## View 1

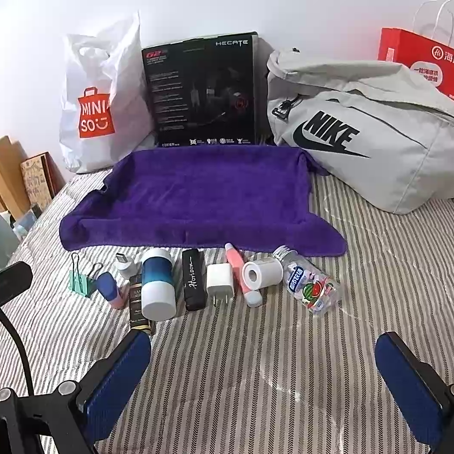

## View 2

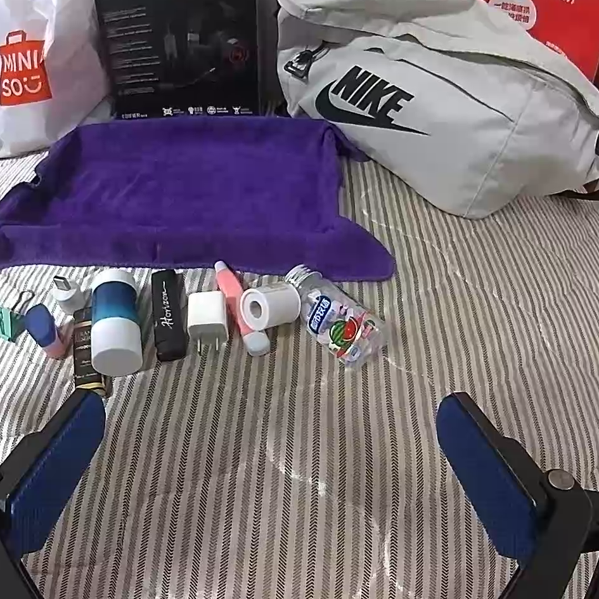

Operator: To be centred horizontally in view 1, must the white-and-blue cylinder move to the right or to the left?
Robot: Right
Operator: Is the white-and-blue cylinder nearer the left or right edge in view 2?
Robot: Left
